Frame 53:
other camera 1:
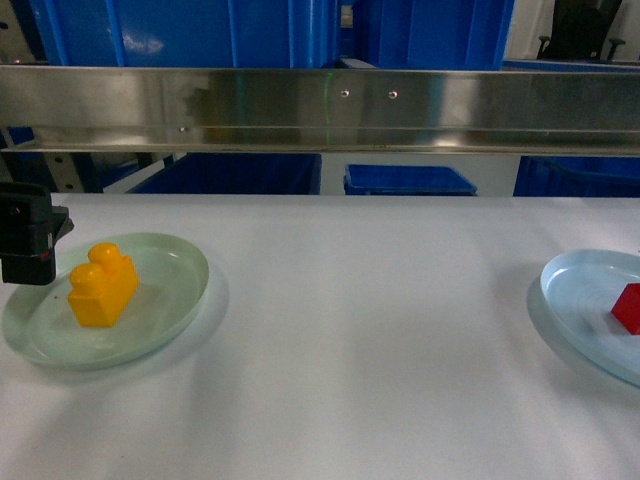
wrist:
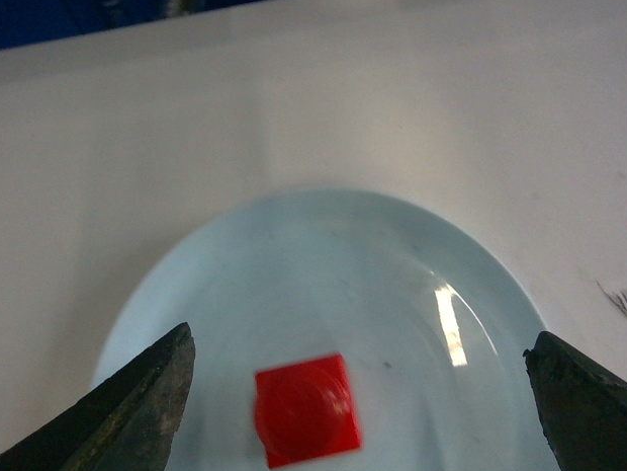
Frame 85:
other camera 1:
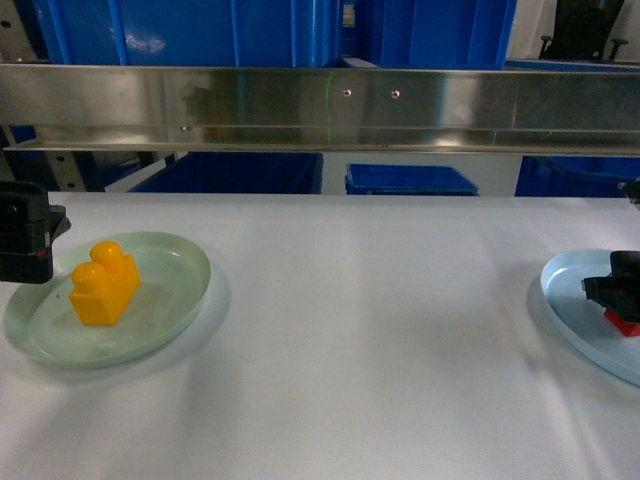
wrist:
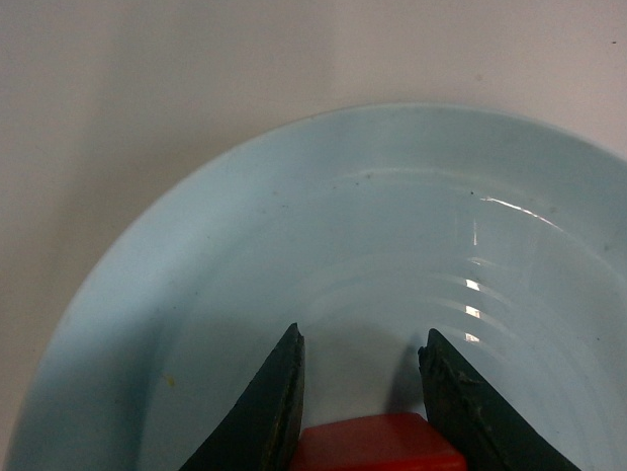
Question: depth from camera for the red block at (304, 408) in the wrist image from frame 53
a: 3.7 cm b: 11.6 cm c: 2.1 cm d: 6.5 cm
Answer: b

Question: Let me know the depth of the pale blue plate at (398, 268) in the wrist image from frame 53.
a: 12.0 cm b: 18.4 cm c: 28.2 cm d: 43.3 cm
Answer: b

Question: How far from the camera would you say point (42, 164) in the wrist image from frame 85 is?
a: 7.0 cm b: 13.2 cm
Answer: b

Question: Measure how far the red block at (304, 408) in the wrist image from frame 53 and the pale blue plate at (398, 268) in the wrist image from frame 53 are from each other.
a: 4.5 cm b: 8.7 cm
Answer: b

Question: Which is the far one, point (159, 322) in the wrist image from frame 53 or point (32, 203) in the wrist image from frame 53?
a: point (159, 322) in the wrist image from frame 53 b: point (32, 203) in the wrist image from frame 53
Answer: b

